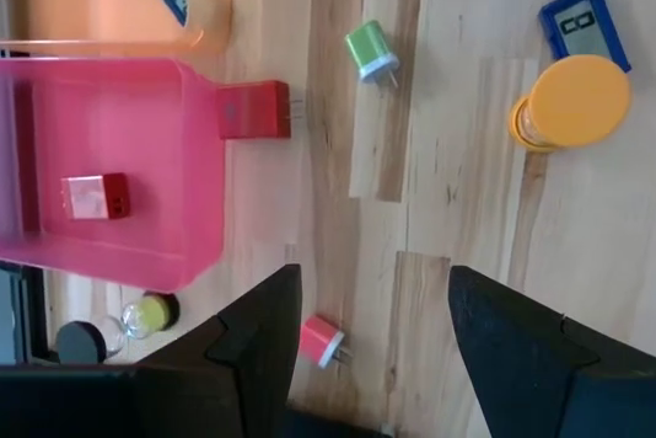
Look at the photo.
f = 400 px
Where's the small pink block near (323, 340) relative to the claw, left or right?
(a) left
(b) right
(a) left
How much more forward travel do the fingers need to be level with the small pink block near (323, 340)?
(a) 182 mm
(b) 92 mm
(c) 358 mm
(a) 182 mm
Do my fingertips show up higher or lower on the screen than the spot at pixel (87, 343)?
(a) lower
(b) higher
(b) higher
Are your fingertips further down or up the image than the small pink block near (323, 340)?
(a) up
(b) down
(a) up
